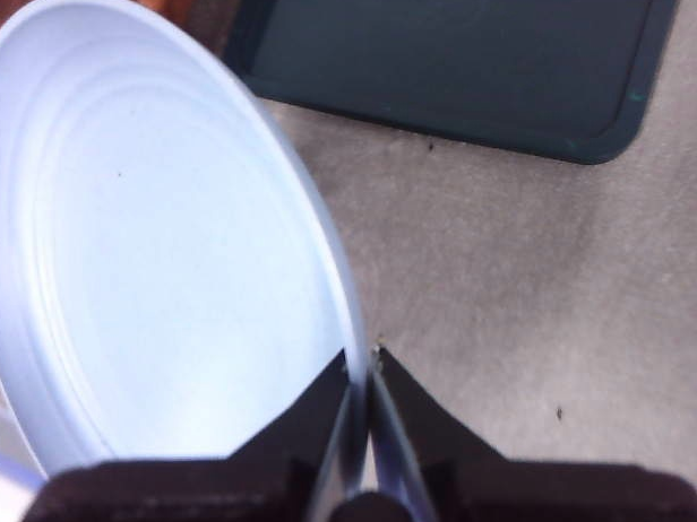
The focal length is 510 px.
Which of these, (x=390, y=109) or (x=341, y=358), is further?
(x=390, y=109)

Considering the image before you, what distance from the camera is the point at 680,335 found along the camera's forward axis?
25.6 centimetres

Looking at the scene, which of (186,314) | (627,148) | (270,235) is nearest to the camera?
(270,235)

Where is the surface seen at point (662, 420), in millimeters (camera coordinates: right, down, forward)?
(157, 80, 252)

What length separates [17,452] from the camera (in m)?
0.375

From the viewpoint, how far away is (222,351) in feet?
0.574

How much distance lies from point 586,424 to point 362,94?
0.763 ft

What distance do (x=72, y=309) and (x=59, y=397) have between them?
38 millimetres

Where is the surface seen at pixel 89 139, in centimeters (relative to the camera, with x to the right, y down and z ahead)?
(-8.9, -4.2, 18.0)

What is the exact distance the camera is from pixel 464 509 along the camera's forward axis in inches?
2.13

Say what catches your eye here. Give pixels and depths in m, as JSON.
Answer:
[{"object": "blue plate", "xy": [162, 253], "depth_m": 0.180}]

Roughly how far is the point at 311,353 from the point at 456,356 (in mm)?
159

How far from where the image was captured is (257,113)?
0.365 feet

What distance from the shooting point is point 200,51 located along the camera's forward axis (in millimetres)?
120

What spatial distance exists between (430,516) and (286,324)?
0.089 metres

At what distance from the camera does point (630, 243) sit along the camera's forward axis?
270mm

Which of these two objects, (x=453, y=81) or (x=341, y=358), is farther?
(x=453, y=81)

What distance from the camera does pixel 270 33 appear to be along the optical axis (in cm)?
35.6
